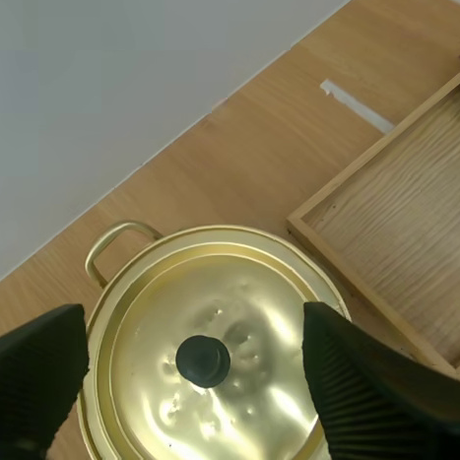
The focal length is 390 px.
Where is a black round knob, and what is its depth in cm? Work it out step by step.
Position in the image: (202, 359)
Edges: (189, 381), (217, 339)
Size in pixels = √((217 − 189)² + (381 − 339)²) = 50 px
Physical size ≈ 2.6 cm
Depth = focal length × physical size ÷ size in pixels = 390 × 2.6 ÷ 50 = 20.3 cm
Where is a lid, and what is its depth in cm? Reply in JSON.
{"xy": [195, 378], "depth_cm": 20.0}
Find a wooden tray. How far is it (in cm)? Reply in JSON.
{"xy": [429, 224], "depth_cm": 29.6}
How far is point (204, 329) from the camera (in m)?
0.232
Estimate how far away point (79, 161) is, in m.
0.325
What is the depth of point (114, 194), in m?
0.376
